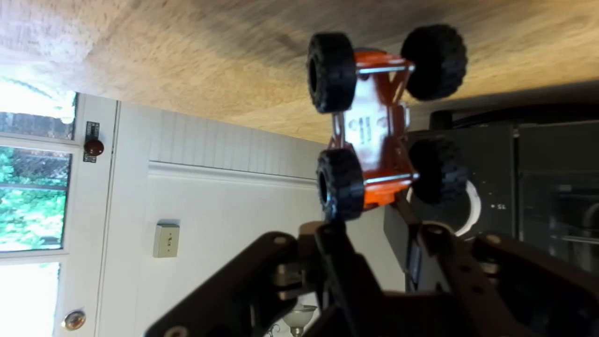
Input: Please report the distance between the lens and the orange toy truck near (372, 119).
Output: 12.6 cm
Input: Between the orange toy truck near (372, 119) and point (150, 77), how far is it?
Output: 16.0 cm
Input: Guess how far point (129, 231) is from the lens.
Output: 115.4 cm
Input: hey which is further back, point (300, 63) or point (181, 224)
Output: point (181, 224)
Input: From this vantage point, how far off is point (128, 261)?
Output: 115.3 cm
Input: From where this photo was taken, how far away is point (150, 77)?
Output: 22.0 cm
